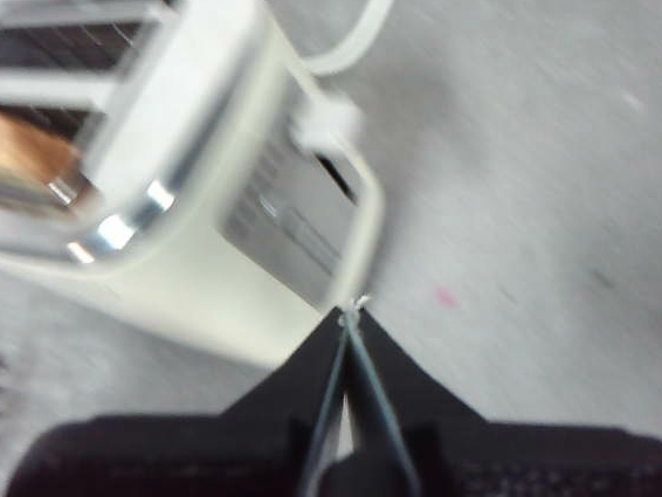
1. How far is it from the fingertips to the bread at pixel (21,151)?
16.1 cm
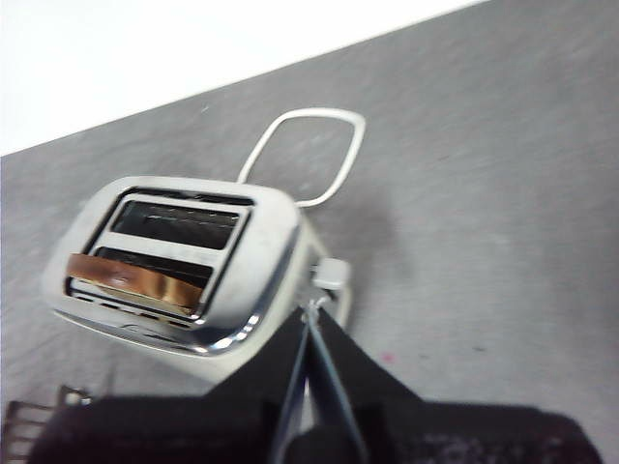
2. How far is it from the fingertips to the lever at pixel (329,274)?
23.4 cm
